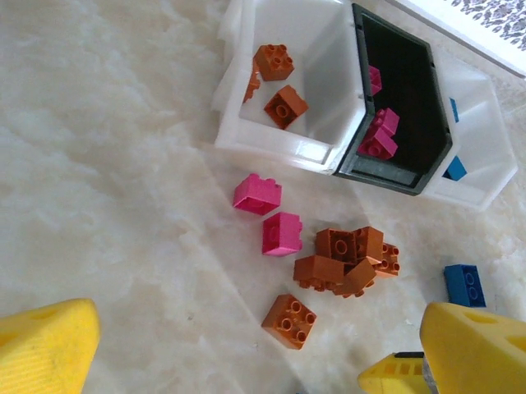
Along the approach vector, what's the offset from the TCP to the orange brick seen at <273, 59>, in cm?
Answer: 30 cm.
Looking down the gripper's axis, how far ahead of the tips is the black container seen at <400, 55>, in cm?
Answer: 36 cm.
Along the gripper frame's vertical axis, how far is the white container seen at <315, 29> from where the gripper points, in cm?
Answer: 9 cm up.
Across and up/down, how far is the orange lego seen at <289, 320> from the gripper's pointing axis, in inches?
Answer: 1 in to the right; 5 in down.
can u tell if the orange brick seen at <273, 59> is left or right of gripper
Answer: Right.
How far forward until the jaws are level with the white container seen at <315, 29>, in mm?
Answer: 337 mm.
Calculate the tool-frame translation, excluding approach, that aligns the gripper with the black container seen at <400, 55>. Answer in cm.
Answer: 17 cm to the right; 6 cm up.
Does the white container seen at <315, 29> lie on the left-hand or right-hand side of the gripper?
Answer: Right.
